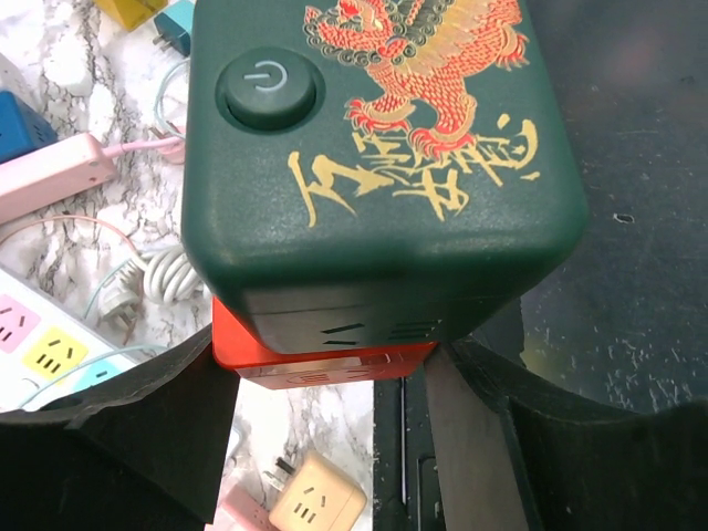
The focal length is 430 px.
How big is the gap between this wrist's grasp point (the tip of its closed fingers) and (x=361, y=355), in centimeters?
3.6

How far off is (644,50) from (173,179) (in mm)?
606

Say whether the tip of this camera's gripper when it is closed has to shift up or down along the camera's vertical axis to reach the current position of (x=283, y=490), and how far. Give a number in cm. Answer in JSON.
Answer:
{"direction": "down", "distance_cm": 15.7}

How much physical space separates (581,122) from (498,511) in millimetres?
550

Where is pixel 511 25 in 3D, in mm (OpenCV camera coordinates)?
(24, -38, 66)

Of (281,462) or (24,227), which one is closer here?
(281,462)

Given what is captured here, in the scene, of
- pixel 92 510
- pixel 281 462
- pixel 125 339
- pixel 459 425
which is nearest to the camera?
pixel 92 510

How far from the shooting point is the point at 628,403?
43.6 centimetres

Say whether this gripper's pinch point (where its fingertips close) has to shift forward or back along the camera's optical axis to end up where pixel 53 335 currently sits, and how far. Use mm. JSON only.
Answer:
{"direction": "forward", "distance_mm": 182}

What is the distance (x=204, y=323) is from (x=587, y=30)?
0.590 metres

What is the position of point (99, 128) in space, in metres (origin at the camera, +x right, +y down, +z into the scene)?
(-0.266, -0.147, 0.443)

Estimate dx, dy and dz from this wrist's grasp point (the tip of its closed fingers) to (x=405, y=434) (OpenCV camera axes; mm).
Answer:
(52, 135, 256)

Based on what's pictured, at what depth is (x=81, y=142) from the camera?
37.5cm

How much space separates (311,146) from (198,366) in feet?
0.220

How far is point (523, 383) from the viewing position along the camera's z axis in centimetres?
8.6

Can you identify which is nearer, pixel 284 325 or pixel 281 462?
pixel 284 325

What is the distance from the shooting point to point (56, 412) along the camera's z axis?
0.229 ft

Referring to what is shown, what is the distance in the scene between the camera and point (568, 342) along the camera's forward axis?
445 mm

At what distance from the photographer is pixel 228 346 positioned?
112 millimetres

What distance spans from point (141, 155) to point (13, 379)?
0.775 ft

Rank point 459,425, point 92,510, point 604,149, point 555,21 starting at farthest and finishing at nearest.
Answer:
point 555,21 > point 604,149 > point 459,425 > point 92,510

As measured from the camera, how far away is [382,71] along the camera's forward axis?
6.2 cm

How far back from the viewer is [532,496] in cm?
6.5

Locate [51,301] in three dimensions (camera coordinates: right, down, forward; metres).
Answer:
(-0.240, 0.024, 0.337)

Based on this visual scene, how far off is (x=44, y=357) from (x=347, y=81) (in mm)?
369

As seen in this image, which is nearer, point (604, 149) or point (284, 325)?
point (284, 325)

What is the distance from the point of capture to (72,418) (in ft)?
0.208
